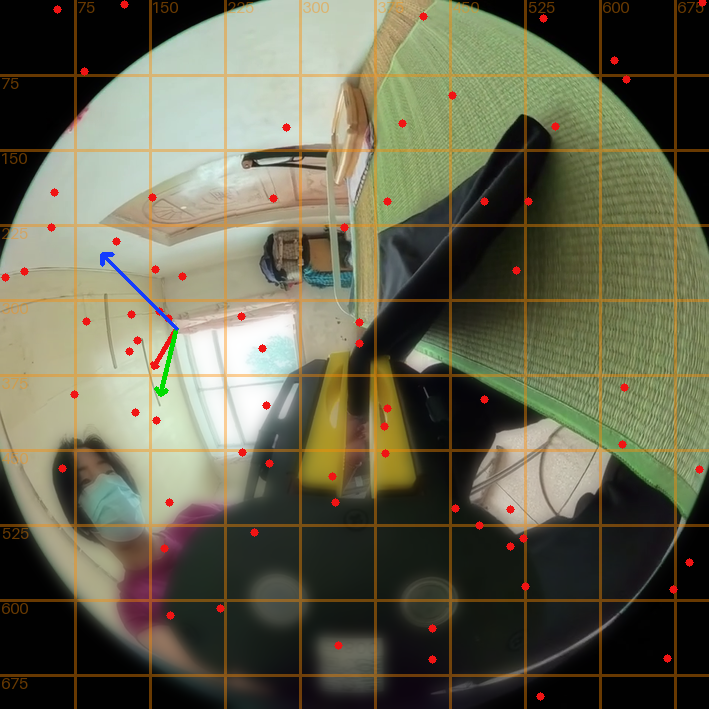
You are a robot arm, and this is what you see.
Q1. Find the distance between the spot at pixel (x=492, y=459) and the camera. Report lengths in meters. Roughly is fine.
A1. about 1.0 m

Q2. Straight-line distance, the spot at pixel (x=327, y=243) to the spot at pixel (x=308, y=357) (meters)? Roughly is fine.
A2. about 2.0 m

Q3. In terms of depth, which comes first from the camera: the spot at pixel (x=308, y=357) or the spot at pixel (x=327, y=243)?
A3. the spot at pixel (x=327, y=243)

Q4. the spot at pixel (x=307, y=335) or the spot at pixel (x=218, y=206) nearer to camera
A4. the spot at pixel (x=218, y=206)

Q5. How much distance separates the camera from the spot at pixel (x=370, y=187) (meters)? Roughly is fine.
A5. about 0.6 m

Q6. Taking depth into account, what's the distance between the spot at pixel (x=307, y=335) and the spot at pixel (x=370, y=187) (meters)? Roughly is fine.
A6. about 3.2 m

